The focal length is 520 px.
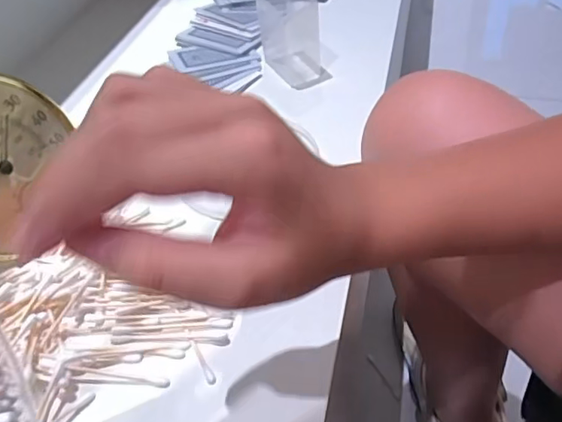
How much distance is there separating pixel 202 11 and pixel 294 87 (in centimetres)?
17.6

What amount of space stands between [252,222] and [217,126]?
0.116 ft

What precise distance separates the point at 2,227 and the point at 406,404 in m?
0.499

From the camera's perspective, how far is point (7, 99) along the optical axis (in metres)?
0.386

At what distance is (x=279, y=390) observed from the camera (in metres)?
0.311

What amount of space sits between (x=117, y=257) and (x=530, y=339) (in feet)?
0.870

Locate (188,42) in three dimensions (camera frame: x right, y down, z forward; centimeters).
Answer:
(-9.7, -18.2, 56.7)

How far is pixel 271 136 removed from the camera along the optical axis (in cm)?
17.2

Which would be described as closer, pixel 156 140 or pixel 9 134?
pixel 156 140

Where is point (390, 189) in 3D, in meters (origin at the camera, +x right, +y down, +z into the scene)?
(0.050, -0.010, 0.233)

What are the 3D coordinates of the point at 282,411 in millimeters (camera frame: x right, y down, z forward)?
(3, 110, 302)

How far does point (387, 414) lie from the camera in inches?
36.25

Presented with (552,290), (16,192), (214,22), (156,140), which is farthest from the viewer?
(214,22)

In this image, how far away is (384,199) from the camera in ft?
0.741

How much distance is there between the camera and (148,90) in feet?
0.596

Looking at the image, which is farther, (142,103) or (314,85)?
(314,85)

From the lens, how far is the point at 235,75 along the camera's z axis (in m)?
0.514

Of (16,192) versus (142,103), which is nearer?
(142,103)

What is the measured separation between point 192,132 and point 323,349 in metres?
0.195

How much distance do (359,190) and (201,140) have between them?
8.4 centimetres

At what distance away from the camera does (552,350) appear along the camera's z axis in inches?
12.22

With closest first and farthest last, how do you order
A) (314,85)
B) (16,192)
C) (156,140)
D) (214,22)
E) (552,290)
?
1. (156,140)
2. (552,290)
3. (16,192)
4. (314,85)
5. (214,22)

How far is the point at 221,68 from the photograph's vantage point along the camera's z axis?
0.522m
